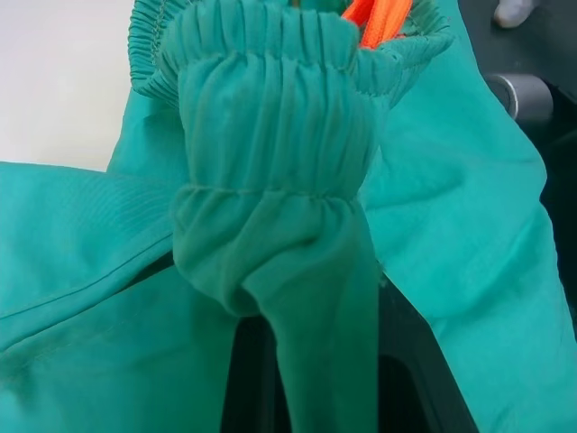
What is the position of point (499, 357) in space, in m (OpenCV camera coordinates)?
(0.062, 0.042, 0.105)

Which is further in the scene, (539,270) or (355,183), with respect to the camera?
(539,270)

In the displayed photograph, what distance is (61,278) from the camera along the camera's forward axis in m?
0.111

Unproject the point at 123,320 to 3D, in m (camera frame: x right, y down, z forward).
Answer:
(-0.048, 0.030, 0.102)

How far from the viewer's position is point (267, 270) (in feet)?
0.196

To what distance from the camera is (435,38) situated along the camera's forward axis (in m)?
0.092

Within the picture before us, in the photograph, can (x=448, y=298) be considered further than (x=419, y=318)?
Yes

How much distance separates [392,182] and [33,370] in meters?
0.123

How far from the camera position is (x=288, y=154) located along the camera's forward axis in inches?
2.47

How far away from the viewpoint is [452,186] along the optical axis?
11.2cm

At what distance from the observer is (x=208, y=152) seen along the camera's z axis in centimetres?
6.2

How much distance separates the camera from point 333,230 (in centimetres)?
6.1

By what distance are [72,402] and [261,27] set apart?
11.3 cm

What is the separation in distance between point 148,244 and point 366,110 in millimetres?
74

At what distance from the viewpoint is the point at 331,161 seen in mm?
64

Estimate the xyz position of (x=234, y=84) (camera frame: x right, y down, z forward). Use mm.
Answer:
(-9, -23, 61)

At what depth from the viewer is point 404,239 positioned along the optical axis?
105 millimetres

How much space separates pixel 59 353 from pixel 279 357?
8.3cm

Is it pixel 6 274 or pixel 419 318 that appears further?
pixel 6 274
